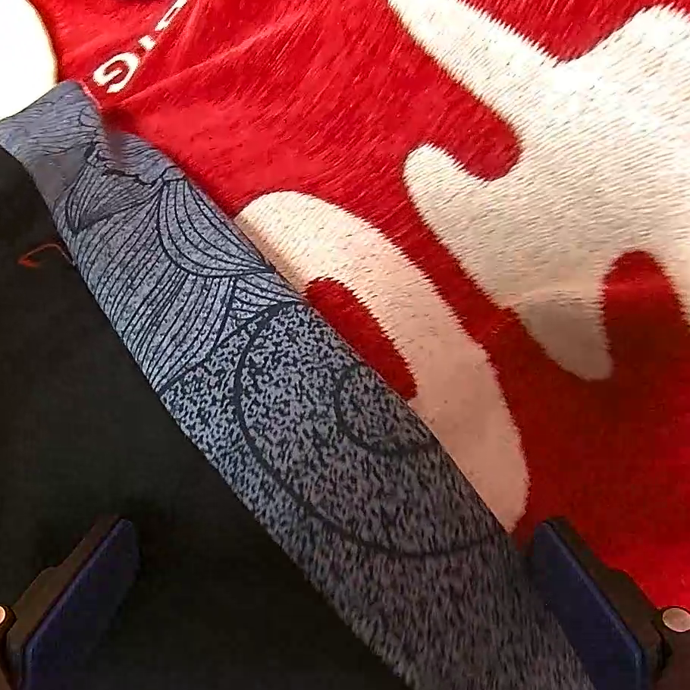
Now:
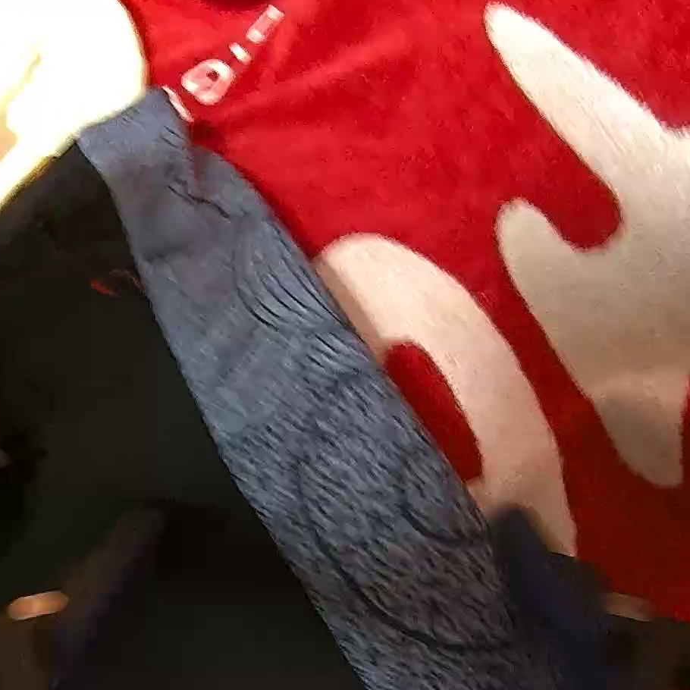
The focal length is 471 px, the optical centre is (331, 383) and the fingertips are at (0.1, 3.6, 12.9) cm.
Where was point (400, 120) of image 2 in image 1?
[305, 85]
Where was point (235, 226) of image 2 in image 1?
[155, 192]
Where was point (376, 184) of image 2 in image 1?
[285, 146]
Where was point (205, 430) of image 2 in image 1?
[146, 382]
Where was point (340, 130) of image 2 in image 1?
[248, 100]
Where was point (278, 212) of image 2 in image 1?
[195, 179]
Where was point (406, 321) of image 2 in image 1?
[323, 262]
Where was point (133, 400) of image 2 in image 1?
[72, 374]
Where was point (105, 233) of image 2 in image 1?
[27, 214]
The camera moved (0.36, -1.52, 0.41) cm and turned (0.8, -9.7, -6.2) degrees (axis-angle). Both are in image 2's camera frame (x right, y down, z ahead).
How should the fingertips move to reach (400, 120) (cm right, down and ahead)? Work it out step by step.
Match in image 1: (305, 85)
Lens distortion: too large to triangulate
Estimated depth ≈ 15.0 cm
Right of the camera ≈ 2.5 cm
Down from the camera ≈ -9.5 cm
From the fingertips = (right, down, depth) - fingertips = (2.5, -9.5, 15.0) - (0.1, 3.6, 12.9) = (2.4, -13.1, 2.1) cm
Between the fingers? no
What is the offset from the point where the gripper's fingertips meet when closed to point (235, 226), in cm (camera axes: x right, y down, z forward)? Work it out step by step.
Match in image 1: (155, 192)
Lens distortion: too large to triangulate
Estimated depth ≈ 14.0 cm
Right of the camera ≈ -3.0 cm
Down from the camera ≈ -4.9 cm
From the fingertips = (right, down, depth) - fingertips = (-3.0, -4.9, 14.0) - (0.1, 3.6, 12.9) = (-3.1, -8.5, 1.1) cm
Between the fingers? no
